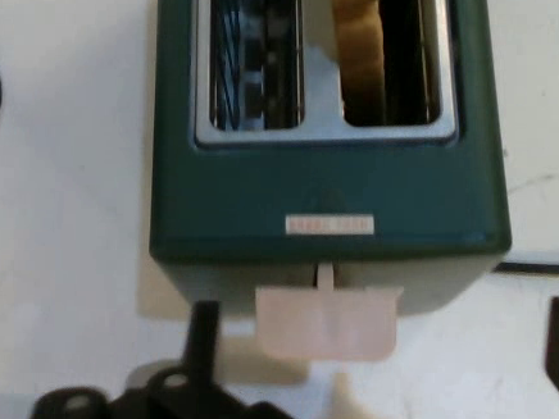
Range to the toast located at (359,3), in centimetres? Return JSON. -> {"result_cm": 25.6}
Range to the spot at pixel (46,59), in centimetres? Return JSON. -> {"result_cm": 46.2}
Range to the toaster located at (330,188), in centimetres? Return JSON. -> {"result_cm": 26.8}
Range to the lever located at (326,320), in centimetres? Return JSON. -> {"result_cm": 27.3}
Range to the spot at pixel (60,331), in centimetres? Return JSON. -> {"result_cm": 41.8}
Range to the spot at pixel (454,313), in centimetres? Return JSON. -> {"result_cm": 41.4}
